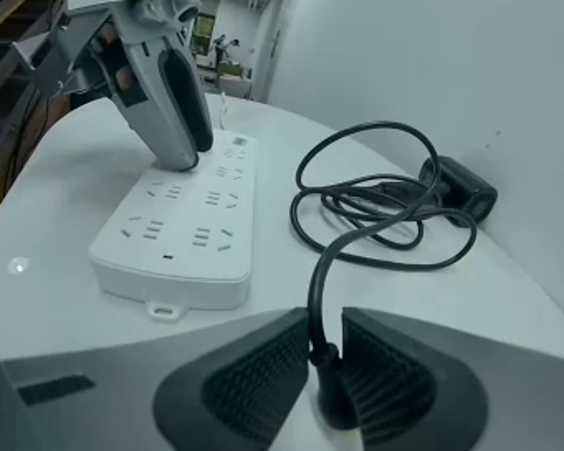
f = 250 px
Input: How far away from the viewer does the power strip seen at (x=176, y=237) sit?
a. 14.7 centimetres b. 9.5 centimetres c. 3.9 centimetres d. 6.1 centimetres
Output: a
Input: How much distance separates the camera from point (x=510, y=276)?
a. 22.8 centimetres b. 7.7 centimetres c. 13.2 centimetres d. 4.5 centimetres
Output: a
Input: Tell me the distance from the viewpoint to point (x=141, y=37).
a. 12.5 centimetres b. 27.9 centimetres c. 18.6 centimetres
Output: a
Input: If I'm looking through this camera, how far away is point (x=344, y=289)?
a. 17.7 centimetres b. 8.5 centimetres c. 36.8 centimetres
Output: a
